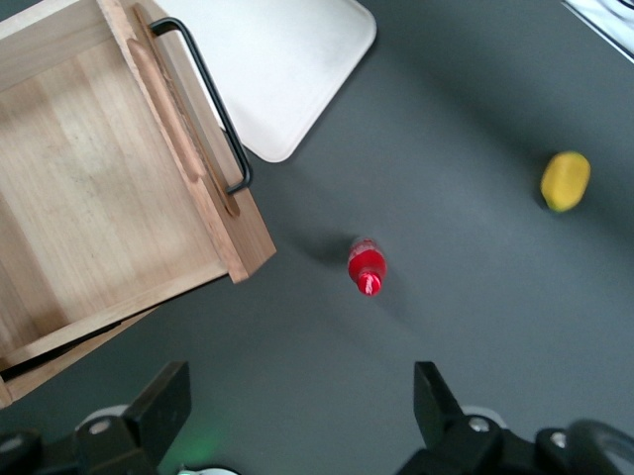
How far is the handle located at (168, 24) from where the fingertips are?
32.8cm.
